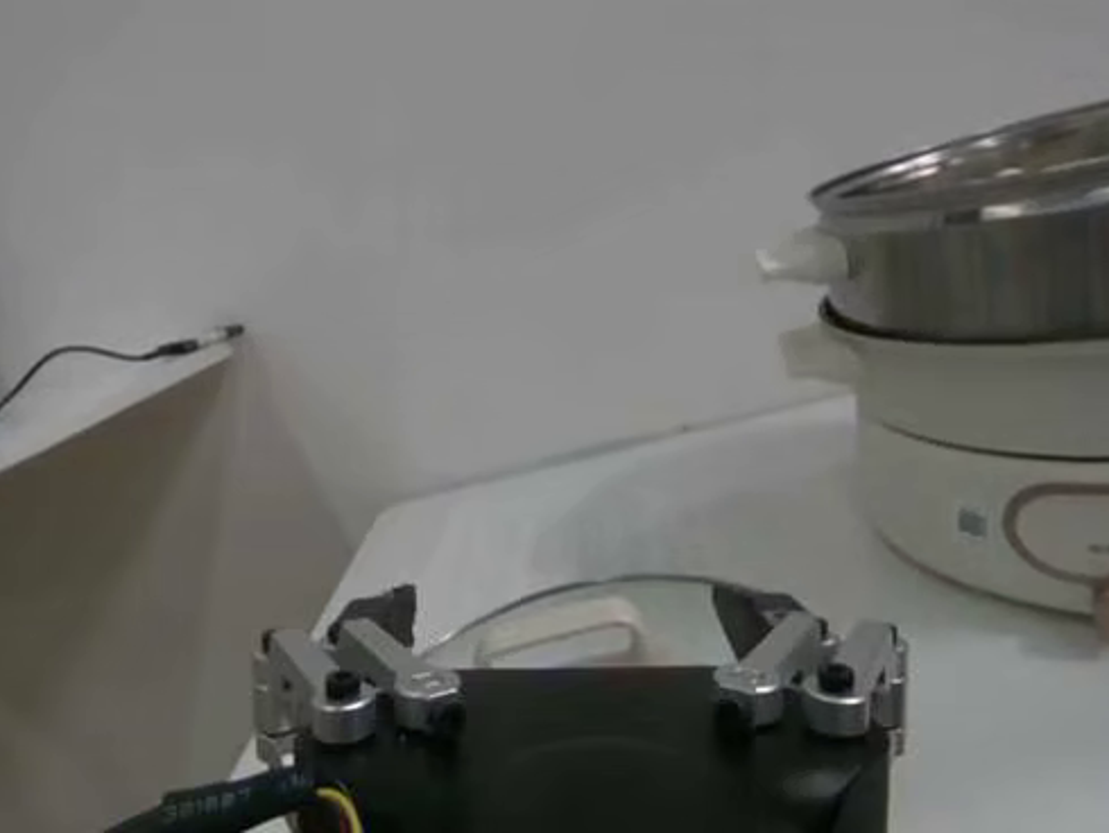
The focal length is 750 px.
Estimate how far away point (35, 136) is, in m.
0.71
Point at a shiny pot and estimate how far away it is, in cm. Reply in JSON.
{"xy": [1051, 229], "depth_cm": 29.8}
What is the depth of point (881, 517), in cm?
45.1
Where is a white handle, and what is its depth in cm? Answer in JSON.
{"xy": [562, 623], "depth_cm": 36.4}
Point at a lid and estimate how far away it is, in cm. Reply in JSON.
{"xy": [634, 621], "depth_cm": 35.7}
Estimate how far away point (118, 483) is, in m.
0.81
